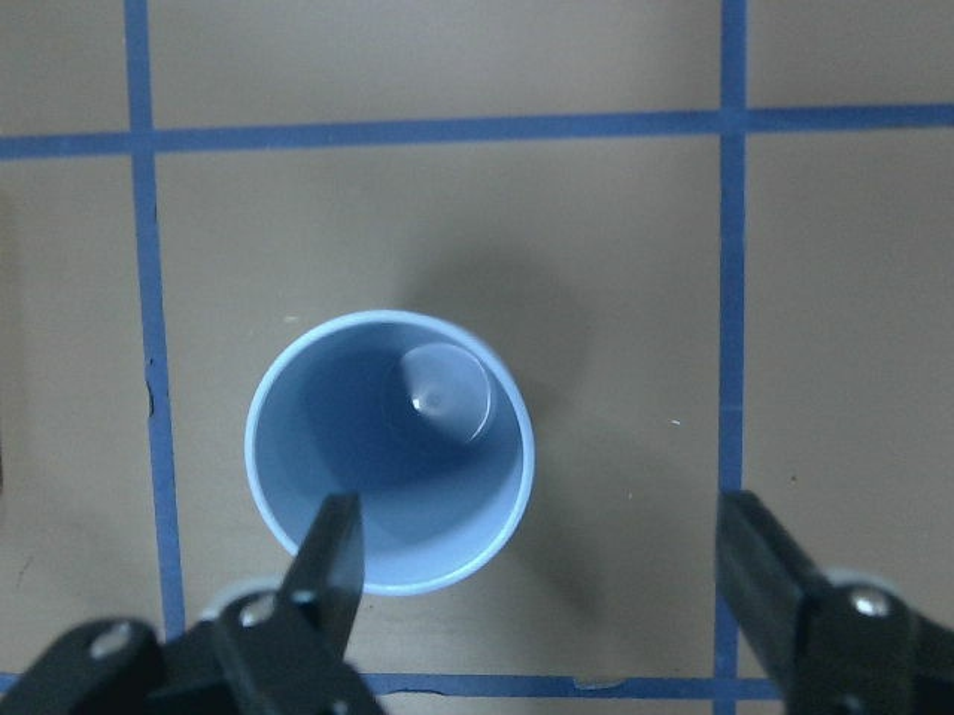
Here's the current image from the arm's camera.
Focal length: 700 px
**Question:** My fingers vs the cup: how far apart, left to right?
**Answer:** 5.6 cm to the left

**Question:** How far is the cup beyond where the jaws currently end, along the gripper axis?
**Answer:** 13.0 cm

